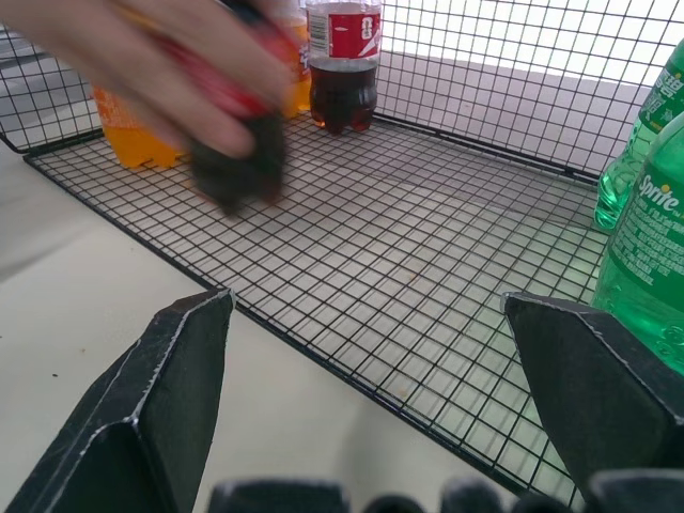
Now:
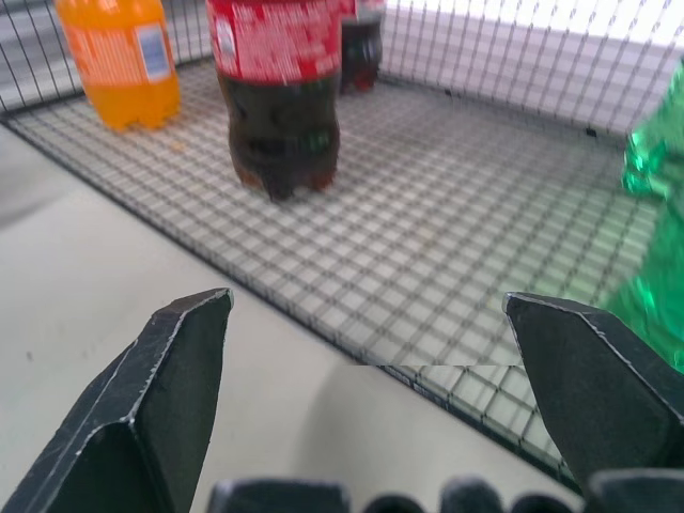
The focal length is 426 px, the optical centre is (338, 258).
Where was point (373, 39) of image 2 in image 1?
[368, 85]
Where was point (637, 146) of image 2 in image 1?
[605, 189]
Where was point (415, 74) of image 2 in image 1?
[407, 116]
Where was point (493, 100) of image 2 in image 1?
[479, 141]
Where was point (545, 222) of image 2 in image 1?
[524, 257]
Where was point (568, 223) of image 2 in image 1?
[544, 259]
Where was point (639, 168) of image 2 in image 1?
[608, 209]
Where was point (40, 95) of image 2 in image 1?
[61, 134]
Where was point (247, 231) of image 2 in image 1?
[253, 265]
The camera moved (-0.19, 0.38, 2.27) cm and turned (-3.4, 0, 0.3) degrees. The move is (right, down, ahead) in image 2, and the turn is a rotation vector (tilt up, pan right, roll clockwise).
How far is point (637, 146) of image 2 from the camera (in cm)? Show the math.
In image 1: (605, 189)
Lens distortion: small
Corrected for the turn = (605, 189) rotated by (3.4, 0, -0.3) degrees = (608, 161)
Parallax in x = 608 − 637 = -29 px
Pixels from centre = 608 − 338 = 270 px
Depth = (focal length × move right − pixels from centre × move ahead) ÷ parallax = (426 × (-0.19) − 270 × 2.27) ÷ (-29) = (-80.94 − 612.9) ÷ (-29) = -693.84 ÷ (-29) = 23.9 cm
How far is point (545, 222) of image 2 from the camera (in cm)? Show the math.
In image 1: (524, 257)
Lens distortion: small
Corrected for the turn = (524, 257) rotated by (3.4, 0, -0.3) degrees = (524, 231)
Parallax in x = 524 − 545 = -21 px
Pixels from centre = 524 − 338 = 186 px
Depth = (focal length × move right − pixels from centre × move ahead) ÷ parallax = (426 × (-0.19) − 186 × 2.27) ÷ (-21) = (-80.94 − 422.22) ÷ (-21) = -503.16 ÷ (-21) = 24.0 cm
